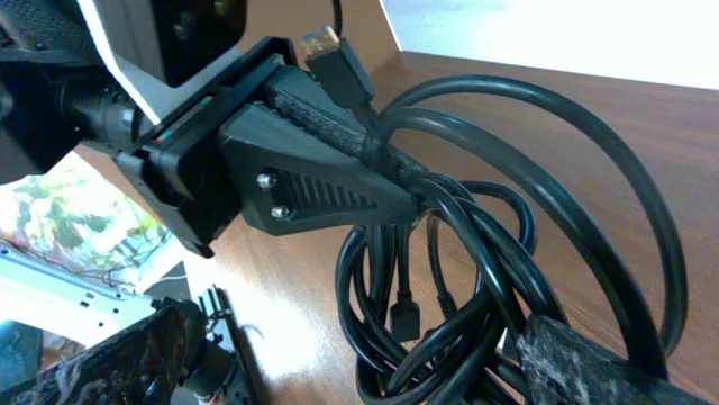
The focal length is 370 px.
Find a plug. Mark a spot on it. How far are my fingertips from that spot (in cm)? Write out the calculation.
Where the fingertips would meet: at (355, 335), depth ~ 9.5 cm
Plug: at (406, 309), depth ~ 17.1 cm
Forward = object depth - fingertip depth = 17.1 - 9.5 = 7.6 cm
Right of the fingertips ~ 2.3 cm
Down from the fingertips ~ 1.6 cm
Straight-line distance = sqrt(forward**2 + right**2 + down**2) = sqrt(7.6**2 + 2.3**2 + 1.6**2) = 8.1 cm
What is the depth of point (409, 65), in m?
0.99
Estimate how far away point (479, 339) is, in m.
0.11
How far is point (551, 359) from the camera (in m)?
0.08
